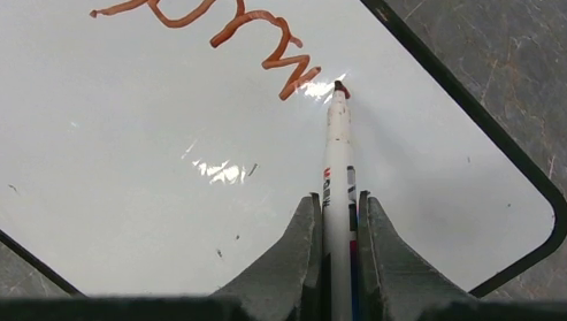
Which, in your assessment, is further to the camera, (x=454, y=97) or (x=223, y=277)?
(x=223, y=277)

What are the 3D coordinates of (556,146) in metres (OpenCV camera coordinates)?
(0.213, -0.011, 0.365)

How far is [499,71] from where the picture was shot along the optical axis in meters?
0.36

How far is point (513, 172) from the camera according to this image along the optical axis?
0.580 ft

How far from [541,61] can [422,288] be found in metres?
0.35

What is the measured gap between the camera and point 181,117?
20.4 cm

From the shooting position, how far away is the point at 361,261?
0.09 meters

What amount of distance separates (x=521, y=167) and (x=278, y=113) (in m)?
0.09

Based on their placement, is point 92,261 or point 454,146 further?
point 92,261

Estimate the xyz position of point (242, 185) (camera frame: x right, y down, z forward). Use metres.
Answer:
(-0.017, 0.010, 0.212)

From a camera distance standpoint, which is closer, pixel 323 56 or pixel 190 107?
pixel 323 56

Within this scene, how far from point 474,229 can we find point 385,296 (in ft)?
0.44

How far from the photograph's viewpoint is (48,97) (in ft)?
0.71

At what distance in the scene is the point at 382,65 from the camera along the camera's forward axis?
170mm

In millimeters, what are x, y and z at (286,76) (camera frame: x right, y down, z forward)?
(2, -31, 182)

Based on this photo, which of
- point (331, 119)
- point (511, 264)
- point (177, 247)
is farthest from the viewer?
point (177, 247)

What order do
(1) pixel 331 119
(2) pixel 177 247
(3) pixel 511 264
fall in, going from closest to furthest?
(1) pixel 331 119, (3) pixel 511 264, (2) pixel 177 247

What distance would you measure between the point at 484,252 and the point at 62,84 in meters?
0.18

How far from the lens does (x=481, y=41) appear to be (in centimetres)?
35.3

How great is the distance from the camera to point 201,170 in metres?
0.21

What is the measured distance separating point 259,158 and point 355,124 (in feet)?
0.14

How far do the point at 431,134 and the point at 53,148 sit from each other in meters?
0.16

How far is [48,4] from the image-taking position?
0.20 meters
